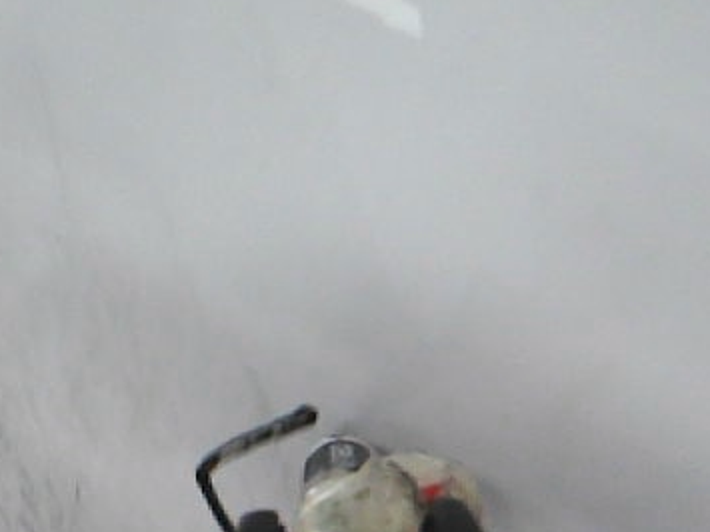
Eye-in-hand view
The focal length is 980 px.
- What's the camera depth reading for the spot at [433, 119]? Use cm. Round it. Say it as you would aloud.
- eighteen centimetres
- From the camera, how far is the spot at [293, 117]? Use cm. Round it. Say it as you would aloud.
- twenty centimetres
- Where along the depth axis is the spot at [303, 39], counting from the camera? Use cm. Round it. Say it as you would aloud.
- twenty centimetres
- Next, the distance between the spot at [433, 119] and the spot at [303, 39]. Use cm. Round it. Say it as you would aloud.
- three centimetres
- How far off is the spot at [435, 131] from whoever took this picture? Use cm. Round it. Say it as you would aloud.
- eighteen centimetres
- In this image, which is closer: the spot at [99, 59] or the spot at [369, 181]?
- the spot at [369, 181]
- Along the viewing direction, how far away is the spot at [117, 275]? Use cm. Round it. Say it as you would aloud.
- twenty-three centimetres
